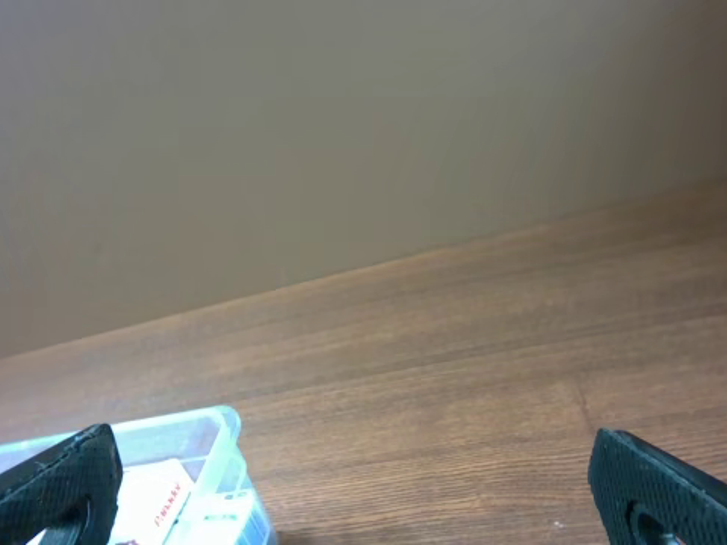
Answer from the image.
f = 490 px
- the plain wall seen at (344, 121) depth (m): 0.555
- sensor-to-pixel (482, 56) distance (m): 0.516
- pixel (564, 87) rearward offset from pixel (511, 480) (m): 0.230
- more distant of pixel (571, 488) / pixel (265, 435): pixel (265, 435)
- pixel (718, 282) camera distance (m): 0.405
